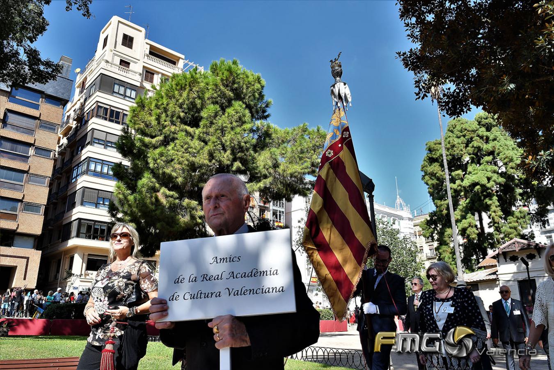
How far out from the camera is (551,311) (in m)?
3.84

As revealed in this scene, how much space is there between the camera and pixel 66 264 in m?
33.0

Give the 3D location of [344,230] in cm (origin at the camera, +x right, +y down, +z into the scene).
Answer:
(90, 60, 505)

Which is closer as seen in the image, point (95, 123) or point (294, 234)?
point (95, 123)

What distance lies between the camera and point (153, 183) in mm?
14680

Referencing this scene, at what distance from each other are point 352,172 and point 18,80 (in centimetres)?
1134

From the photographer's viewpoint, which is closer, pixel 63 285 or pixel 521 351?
pixel 521 351

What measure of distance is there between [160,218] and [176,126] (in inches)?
160

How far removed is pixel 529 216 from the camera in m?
24.4

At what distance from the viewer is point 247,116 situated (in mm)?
16281

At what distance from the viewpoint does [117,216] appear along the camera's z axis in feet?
56.8

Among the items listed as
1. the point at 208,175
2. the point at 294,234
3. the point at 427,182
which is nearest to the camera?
the point at 208,175

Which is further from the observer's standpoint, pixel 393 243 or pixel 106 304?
pixel 393 243

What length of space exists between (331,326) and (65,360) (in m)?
24.8

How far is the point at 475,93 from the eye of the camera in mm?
6621

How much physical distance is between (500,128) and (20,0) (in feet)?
93.5

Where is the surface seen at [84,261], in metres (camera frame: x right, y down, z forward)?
(-16.25, 6.46, 32.03)

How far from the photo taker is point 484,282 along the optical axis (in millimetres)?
21750

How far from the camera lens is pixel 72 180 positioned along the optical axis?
3528cm

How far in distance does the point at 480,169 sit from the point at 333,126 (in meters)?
24.0

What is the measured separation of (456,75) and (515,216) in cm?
2002

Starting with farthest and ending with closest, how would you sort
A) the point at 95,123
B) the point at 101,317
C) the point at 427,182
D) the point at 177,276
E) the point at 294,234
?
1. the point at 294,234
2. the point at 95,123
3. the point at 427,182
4. the point at 101,317
5. the point at 177,276

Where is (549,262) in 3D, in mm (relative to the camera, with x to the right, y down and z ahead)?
(2859, 812, 3986)
